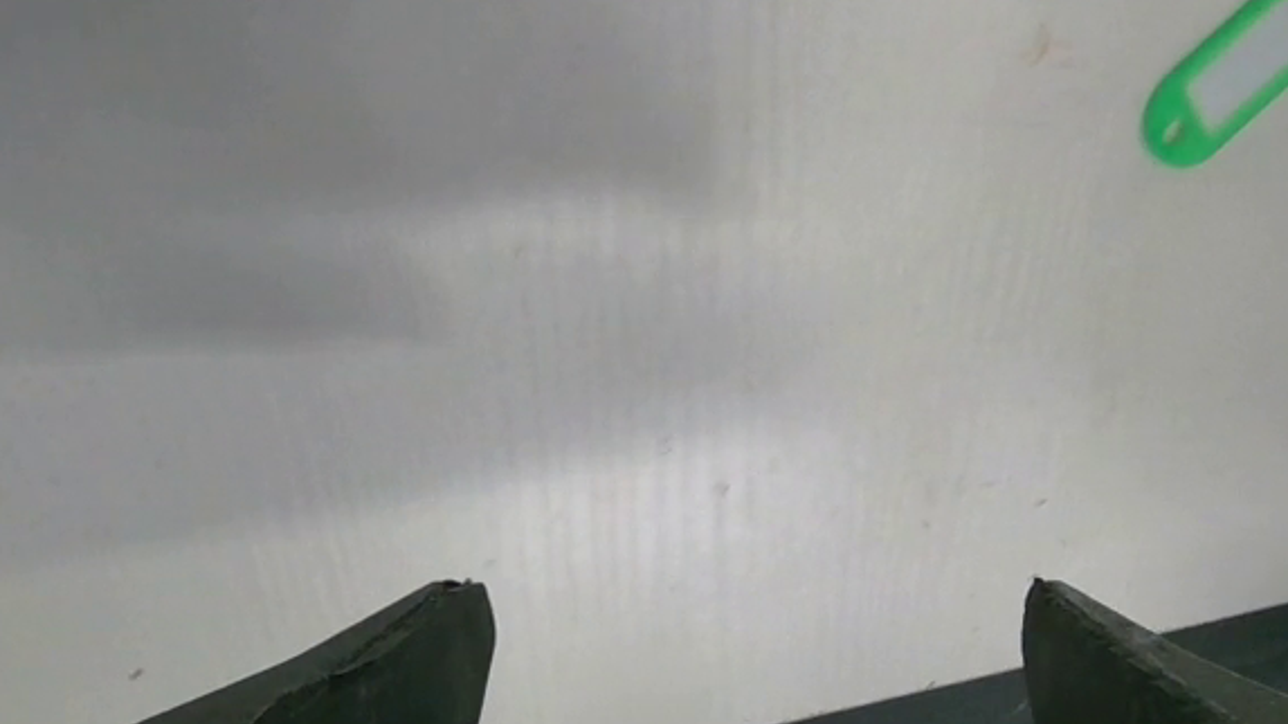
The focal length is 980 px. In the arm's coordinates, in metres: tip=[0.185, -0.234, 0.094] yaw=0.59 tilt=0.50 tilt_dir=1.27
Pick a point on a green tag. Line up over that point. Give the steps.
Green tag: at (1268, 43)
Spot straight below the gripper: (633, 415)
Gap right in the picture: about 0.134 m
Gap up in the picture: about 0.065 m
Picture right, in the arm's axes = (cos(yaw), sin(yaw)) = (cos(0.59), sin(0.59)) = (0.831, 0.556)
Picture up, in the arm's axes = (-sin(yaw), cos(yaw)) = (-0.556, 0.831)
Move = gap right * picture right + gap up * picture up = 0.134 * (0.831, 0.556) + 0.065 * (-0.556, 0.831) = (0.075, 0.129) m
New position = tip + move = (0.185, -0.234) + (0.075, 0.129) = (0.260, -0.105) m
Length of the move = sqrt(0.075^2 + 0.129^2) = 0.149 m
Already lined up (within 0.02 m)? 0.149 >= 0.02, so no
